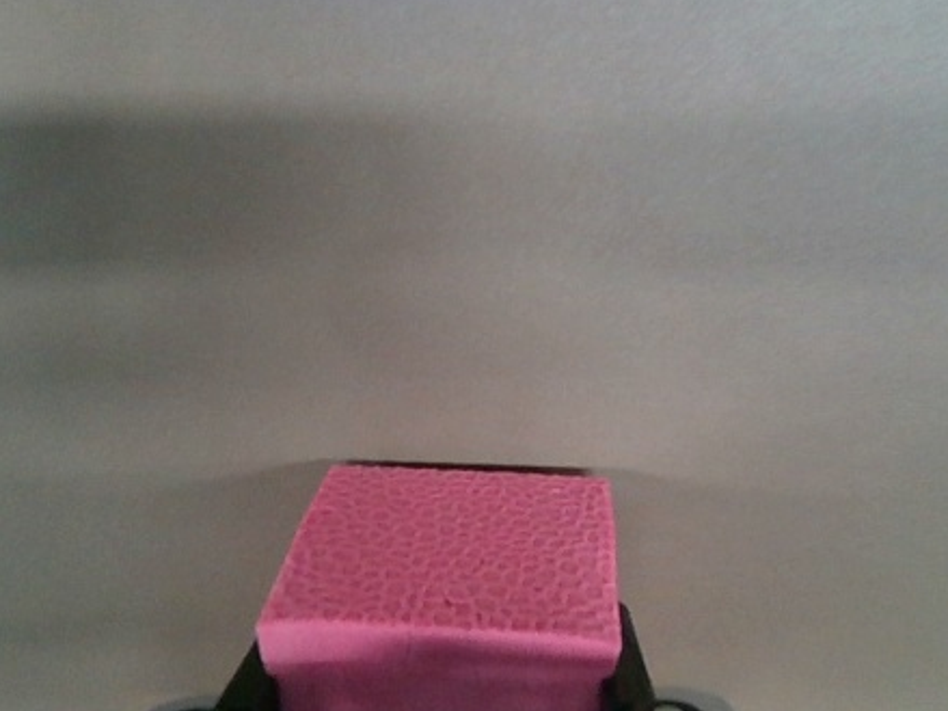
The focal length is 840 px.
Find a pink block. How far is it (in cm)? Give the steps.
Location: (441, 623)
Edges: (264, 659), (616, 659)
Size in pixels = 616 - 264 = 352 px
Physical size ≈ 5.5 cm
Depth = focal length · physical size / size in pixels = 840 · 5.5 / 352 = 13.1 cm
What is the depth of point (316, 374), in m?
0.174
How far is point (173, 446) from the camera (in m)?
0.179
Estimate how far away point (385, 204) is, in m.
0.161
